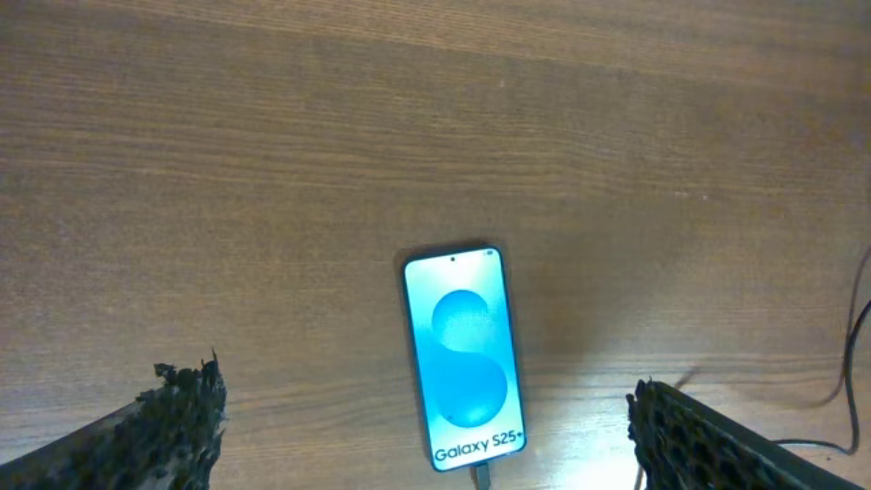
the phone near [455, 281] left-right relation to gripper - right
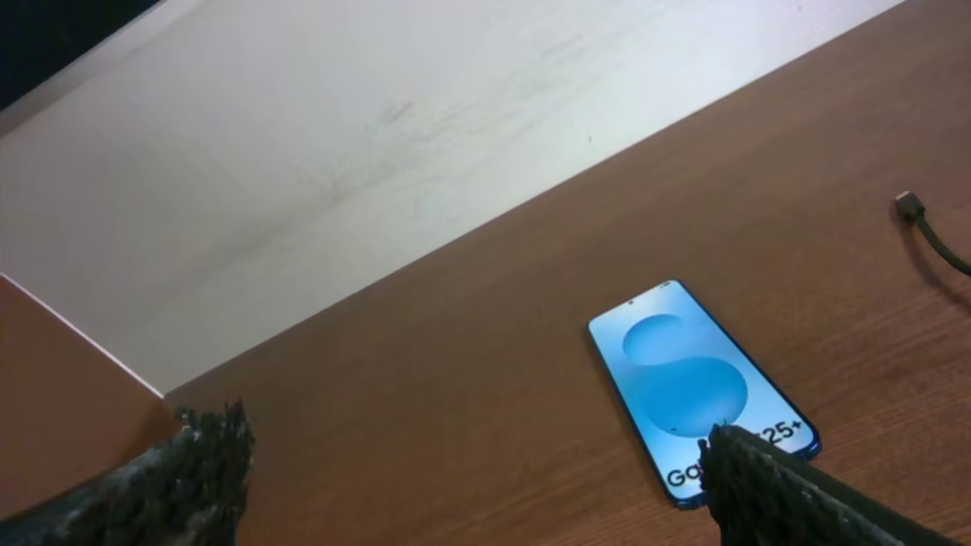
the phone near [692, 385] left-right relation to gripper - right
